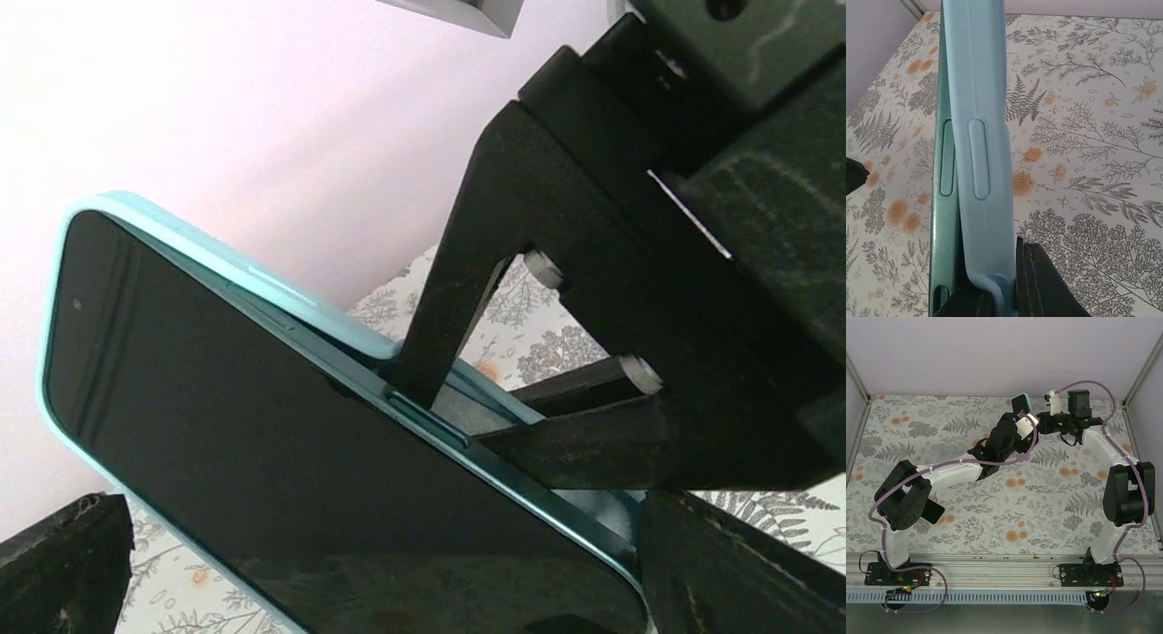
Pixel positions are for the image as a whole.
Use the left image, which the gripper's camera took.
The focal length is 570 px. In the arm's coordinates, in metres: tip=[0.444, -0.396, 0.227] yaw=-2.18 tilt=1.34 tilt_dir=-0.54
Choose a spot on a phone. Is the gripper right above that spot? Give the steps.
Phone: pixel (270, 436)
Where the gripper would land: (433, 608)
Offset right in the image ≈ -0.026 m
Offset up in the image ≈ 0.027 m
Image right, in the arm's axes = (cos(yaw), sin(yaw)) = (cos(-2.18), sin(-2.18)) = (-0.572, -0.820)
Image up, in the arm's axes = (-sin(yaw), cos(yaw)) = (0.820, -0.572)
Move = offset right · image right + offset up · image up = -0.026 · (-0.572, -0.820) + 0.027 · (0.820, -0.572) = (0.037, 0.006) m
New position = tip + move = (0.444, -0.396) + (0.037, 0.006) = (0.481, -0.390) m
Length of the move = √(0.037² + 0.006²) = 0.037 m
Lined up (within 0.02 m)? 0.037 ≥ 0.02, so no
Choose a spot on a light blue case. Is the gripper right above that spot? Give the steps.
Light blue case: pixel (244, 275)
Where the gripper would land: (433, 608)
Offset right in the image ≈ -0.021 m
Offset up in the image ≈ 0.045 m
Image right, in the arm's axes = (cos(yaw), sin(yaw)) = (cos(-2.18), sin(-2.18)) = (-0.572, -0.820)
Image up, in the arm's axes = (-sin(yaw), cos(yaw)) = (0.820, -0.572)
Move = offset right · image right + offset up · image up = -0.021 · (-0.572, -0.820) + 0.045 · (0.820, -0.572) = (0.049, -0.009) m
New position = tip + move = (0.444, -0.396) + (0.049, -0.009) = (0.493, -0.405) m
Length of the move = √(0.049² + (-0.009)²) = 0.050 m
Lined up (within 0.02 m)? 0.050 ≥ 0.02, so no
